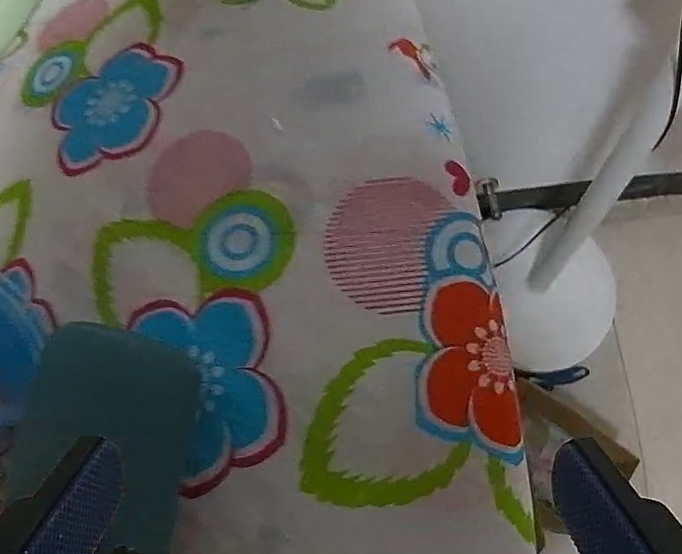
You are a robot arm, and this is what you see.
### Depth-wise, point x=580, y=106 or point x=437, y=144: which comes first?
point x=437, y=144

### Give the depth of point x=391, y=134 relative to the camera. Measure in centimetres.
25.5 cm

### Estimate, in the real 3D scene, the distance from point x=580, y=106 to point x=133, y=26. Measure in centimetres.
63.4 cm

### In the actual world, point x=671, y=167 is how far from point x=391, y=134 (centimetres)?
93.4 cm

